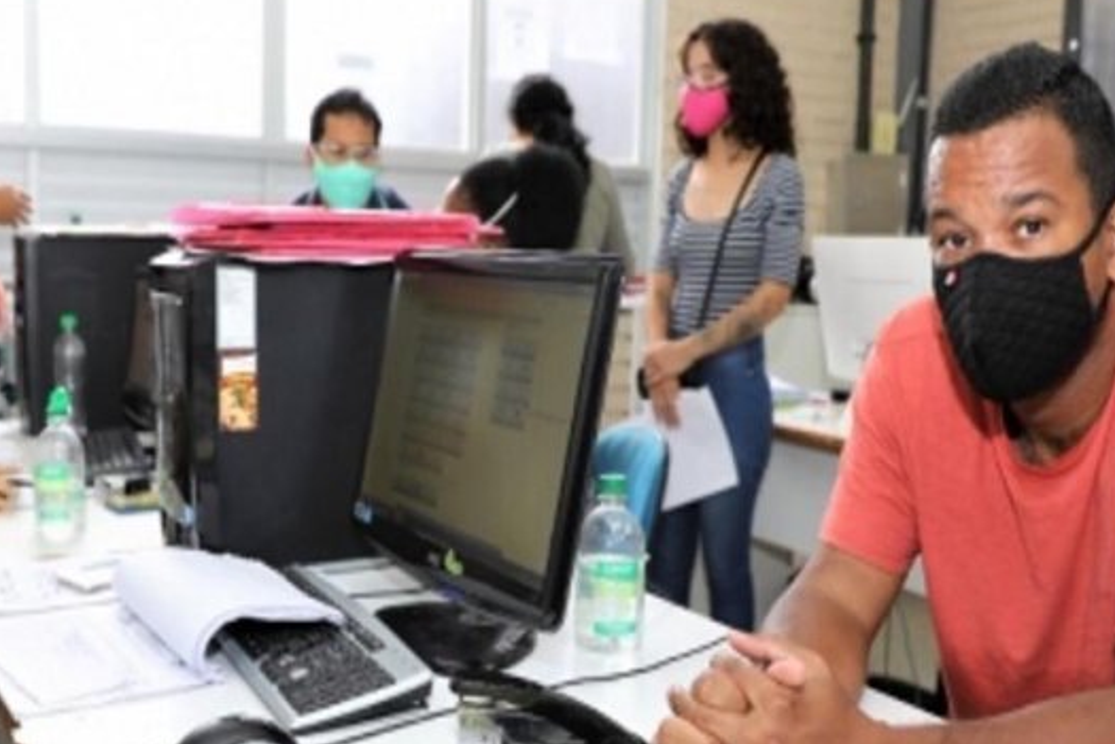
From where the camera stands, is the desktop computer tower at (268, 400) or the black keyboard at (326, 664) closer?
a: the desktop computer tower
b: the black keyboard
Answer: b
